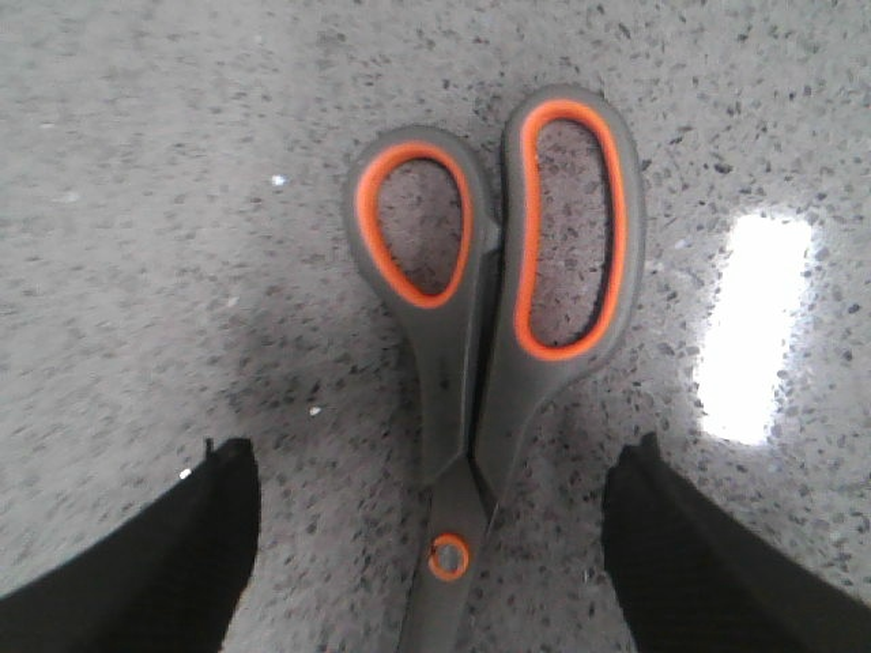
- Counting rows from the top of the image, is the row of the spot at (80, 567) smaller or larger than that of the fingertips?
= larger
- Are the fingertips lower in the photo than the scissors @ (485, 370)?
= yes
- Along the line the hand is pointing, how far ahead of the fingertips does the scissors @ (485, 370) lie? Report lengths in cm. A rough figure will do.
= 6
